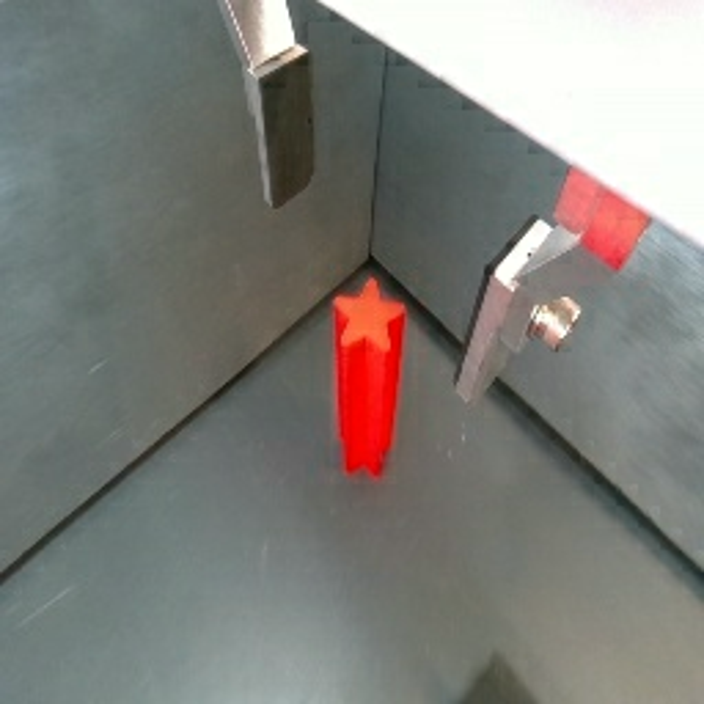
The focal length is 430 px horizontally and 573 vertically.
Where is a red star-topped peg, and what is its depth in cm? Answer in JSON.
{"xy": [367, 325], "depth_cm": 20.5}
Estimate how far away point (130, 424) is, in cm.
27.6
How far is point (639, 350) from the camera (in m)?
0.257
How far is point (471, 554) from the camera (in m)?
0.255
